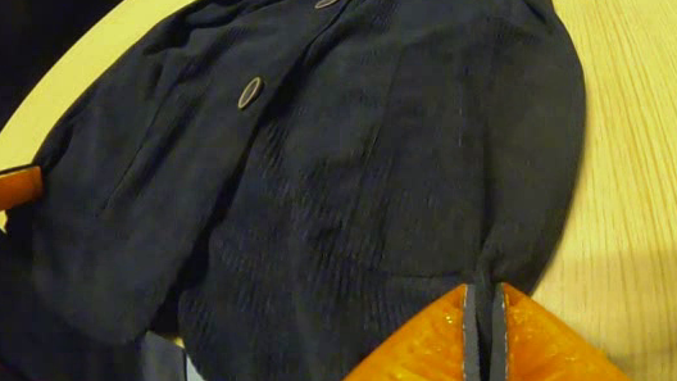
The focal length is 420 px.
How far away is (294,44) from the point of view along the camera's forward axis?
10.25 inches

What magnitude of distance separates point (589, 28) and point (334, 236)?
0.22m

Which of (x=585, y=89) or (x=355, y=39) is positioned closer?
(x=585, y=89)

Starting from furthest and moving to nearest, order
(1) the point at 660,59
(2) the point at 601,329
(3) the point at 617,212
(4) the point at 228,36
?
1. (4) the point at 228,36
2. (1) the point at 660,59
3. (3) the point at 617,212
4. (2) the point at 601,329

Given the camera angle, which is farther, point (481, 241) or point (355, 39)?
point (355, 39)

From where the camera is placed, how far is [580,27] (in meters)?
0.23

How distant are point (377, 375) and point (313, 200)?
0.333ft

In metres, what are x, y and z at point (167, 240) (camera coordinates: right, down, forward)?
(-0.088, 0.029, 0.199)

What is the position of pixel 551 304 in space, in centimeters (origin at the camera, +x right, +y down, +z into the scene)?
(7.7, 5.1, 13.9)

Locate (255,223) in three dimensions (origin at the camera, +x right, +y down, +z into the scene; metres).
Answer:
(-0.039, 0.017, 0.193)

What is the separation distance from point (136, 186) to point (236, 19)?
0.591 feet

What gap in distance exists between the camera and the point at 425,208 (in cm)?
17.2

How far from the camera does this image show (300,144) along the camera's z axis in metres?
0.21

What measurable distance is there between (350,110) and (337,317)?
0.12 metres

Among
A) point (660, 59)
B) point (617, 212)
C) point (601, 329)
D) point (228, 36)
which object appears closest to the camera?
point (601, 329)

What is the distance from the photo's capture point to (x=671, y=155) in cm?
15.0

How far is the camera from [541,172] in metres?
0.17

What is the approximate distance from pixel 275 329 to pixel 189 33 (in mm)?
299

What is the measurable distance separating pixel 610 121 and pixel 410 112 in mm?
102

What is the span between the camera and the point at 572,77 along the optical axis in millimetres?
193

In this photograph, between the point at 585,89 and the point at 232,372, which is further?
the point at 585,89

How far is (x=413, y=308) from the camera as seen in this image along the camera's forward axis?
15.0 cm

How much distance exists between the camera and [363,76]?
9.04 inches
